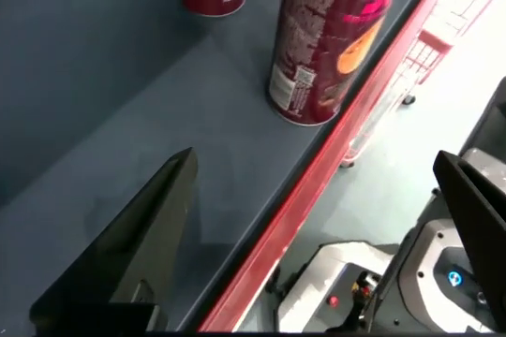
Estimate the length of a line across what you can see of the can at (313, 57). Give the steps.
Physical size ≈ 5.9 cm
Endpoints: (274, 51), (359, 65)
Apparent size = √((359 − 274)² + (65 − 51)²) = 86 px
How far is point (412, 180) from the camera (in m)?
1.403
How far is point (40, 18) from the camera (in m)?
0.258
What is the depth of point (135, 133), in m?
0.232
